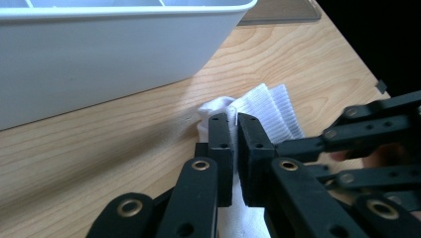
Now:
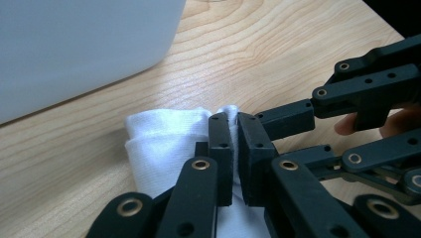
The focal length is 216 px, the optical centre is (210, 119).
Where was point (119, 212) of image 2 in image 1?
on the gripper
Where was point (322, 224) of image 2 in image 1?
on the gripper
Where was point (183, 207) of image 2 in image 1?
on the gripper
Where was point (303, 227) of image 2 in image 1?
on the gripper
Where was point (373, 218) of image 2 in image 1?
on the gripper
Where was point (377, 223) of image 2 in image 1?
on the gripper
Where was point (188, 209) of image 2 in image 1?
on the gripper
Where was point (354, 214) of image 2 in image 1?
on the gripper
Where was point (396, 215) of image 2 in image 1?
on the gripper
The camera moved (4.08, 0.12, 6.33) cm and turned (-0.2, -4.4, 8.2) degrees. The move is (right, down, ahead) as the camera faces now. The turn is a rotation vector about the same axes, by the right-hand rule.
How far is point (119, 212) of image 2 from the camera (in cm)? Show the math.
Same point in image 1: it moves with the camera, so can't triangulate
Estimated depth: about 5.4 cm
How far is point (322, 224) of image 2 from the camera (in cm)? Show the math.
Same point in image 1: it moves with the camera, so can't triangulate
Estimated depth: about 4.8 cm
